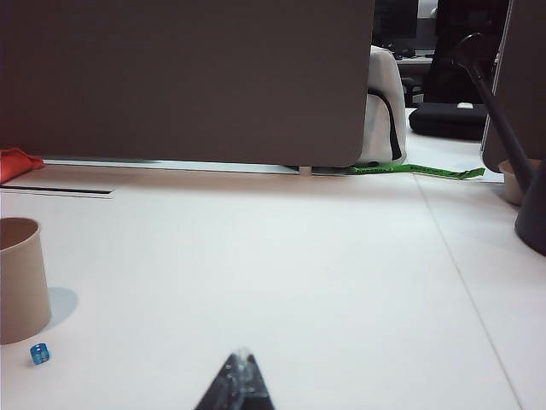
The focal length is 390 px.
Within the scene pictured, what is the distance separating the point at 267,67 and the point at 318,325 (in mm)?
445

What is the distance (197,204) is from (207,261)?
0.565ft

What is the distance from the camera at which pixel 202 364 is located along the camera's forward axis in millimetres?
316

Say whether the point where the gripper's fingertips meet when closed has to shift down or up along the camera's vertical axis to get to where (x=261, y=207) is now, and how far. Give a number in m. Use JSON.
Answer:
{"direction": "up", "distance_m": 0.031}

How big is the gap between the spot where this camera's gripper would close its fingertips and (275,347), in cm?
25.1

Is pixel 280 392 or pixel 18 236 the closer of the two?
pixel 280 392

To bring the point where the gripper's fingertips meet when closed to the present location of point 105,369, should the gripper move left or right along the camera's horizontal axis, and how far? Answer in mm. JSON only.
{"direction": "left", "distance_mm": 130}

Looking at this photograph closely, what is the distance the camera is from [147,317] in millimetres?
369

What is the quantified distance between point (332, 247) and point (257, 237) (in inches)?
3.89

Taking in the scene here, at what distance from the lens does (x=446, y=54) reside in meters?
2.926

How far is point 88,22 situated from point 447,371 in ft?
2.360

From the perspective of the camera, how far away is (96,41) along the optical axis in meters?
0.667

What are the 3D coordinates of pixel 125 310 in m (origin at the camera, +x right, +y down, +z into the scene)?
(-0.148, 0.104, 0.379)

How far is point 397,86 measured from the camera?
717 millimetres

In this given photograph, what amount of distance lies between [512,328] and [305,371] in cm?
19.3

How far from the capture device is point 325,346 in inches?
13.08

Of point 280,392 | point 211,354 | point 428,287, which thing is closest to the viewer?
point 280,392

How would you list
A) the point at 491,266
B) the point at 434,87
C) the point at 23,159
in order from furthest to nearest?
the point at 434,87, the point at 23,159, the point at 491,266

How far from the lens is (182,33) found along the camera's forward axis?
640 millimetres

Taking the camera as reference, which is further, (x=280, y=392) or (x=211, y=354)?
(x=211, y=354)

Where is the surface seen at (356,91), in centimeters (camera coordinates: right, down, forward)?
(12.9, -18.4, 63.9)

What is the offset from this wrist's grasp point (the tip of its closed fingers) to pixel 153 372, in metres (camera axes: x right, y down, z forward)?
(-0.089, 0.096, 0.213)

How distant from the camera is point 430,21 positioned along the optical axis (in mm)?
3492

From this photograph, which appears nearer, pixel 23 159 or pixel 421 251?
pixel 421 251

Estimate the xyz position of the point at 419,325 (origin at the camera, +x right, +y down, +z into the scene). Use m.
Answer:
(0.128, 0.111, 0.354)

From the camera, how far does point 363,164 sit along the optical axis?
2.431ft

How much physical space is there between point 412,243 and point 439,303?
0.385ft
